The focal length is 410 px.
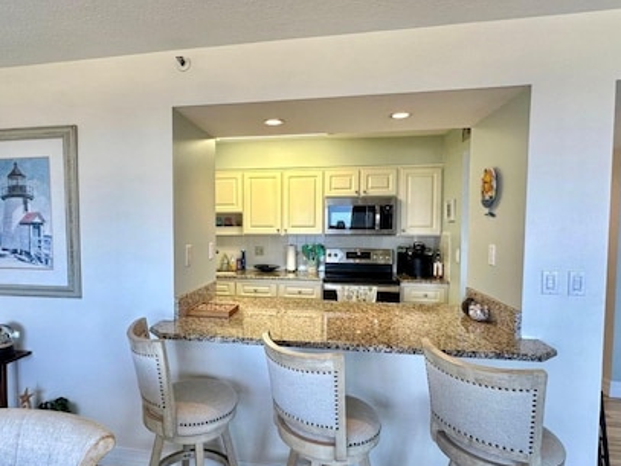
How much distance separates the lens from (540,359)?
191 centimetres

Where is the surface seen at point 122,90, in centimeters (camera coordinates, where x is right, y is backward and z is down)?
(-108, -223, -81)

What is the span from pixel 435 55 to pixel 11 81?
2.38 m

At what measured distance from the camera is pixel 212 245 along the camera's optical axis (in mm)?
2890

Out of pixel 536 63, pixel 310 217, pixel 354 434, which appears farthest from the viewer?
pixel 310 217

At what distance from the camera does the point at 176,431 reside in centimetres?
169

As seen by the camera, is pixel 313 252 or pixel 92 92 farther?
pixel 313 252

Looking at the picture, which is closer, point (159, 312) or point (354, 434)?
point (354, 434)

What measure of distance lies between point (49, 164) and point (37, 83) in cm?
48

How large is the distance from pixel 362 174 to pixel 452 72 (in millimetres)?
2493

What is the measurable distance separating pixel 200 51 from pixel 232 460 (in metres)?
2.13

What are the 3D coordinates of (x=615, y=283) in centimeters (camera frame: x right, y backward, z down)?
(250, -378, 43)

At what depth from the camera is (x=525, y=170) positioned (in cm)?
213

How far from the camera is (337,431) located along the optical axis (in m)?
1.55

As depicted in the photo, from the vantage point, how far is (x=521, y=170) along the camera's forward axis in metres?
2.18

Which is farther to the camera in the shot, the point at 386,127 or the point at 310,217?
the point at 310,217

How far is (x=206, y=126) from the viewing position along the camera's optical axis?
262 cm

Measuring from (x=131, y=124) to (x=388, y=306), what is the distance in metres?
1.96

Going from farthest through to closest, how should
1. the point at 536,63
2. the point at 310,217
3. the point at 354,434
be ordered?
1. the point at 310,217
2. the point at 536,63
3. the point at 354,434

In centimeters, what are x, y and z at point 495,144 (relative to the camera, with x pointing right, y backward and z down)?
(102, -251, -50)

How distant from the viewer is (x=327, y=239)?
489cm

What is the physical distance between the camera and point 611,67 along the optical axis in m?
2.06

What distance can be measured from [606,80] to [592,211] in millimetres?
589
